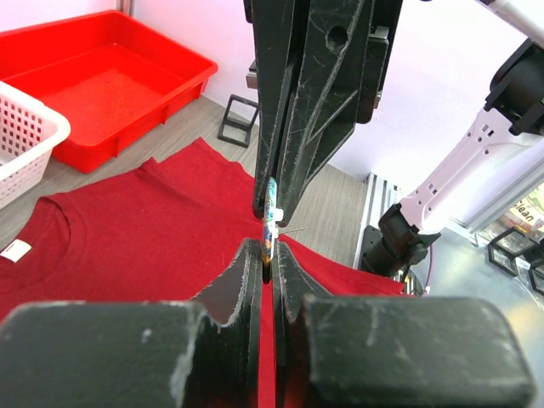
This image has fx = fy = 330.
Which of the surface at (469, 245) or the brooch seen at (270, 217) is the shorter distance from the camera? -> The brooch seen at (270, 217)
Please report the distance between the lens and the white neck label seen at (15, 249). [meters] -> About 0.408 m
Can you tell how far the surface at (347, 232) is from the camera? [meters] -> About 0.672 m
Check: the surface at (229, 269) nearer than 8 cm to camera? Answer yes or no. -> No
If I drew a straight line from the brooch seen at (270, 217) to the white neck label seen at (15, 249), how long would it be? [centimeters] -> About 42.7 cm
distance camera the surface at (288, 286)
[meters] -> About 0.089 m
